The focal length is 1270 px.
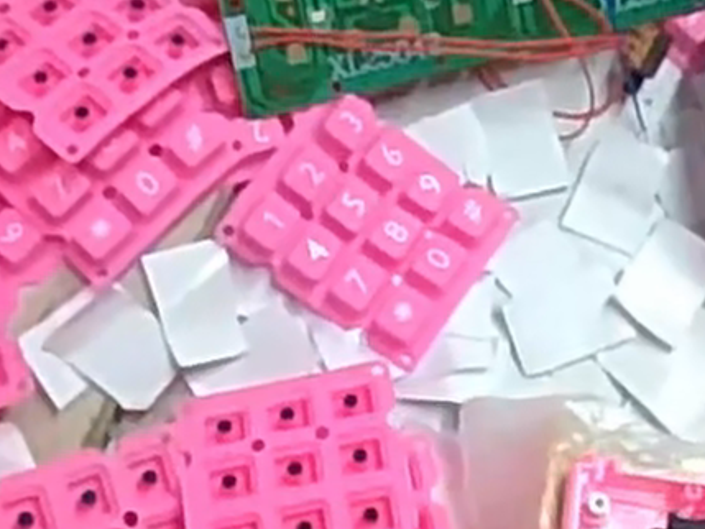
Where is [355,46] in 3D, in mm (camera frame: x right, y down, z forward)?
(1, -54, 315)

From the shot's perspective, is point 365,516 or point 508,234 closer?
point 365,516

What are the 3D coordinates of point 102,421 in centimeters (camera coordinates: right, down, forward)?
(-5.8, 3.7, 30.1)

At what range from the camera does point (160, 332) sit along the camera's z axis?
30.5 cm

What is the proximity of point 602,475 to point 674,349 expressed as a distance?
2.10 inches

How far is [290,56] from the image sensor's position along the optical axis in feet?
1.02

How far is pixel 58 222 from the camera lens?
0.30 meters

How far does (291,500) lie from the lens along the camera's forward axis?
0.28m

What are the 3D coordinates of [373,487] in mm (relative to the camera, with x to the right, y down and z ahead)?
(5, 50, 285)

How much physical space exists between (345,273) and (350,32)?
59mm

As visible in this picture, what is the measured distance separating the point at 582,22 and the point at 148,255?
12.5 centimetres

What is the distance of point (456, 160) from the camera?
326 millimetres

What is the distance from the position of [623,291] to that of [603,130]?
0.04m

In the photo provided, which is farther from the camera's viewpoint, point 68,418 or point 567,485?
point 68,418

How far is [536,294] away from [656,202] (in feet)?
0.13

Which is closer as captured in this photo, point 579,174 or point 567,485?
point 567,485

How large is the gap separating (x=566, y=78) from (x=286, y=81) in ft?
0.25

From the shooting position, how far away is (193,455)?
0.29 meters

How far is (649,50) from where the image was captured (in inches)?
12.92

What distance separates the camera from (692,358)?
311 mm

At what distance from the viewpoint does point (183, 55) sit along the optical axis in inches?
12.04
